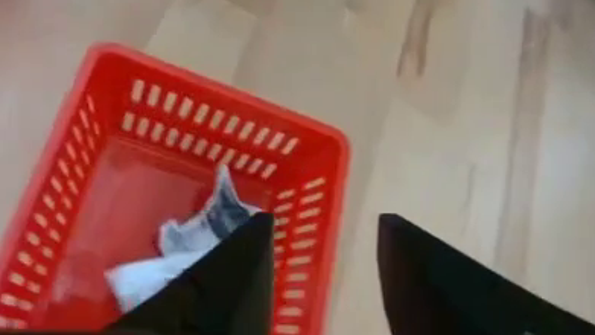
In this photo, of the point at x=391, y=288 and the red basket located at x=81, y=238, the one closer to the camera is the point at x=391, y=288.
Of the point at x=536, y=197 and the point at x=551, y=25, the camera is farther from the point at x=551, y=25.
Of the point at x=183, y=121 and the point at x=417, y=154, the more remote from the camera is the point at x=417, y=154.
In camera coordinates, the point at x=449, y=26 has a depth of 37 cm.
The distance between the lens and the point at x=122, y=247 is 22 cm.
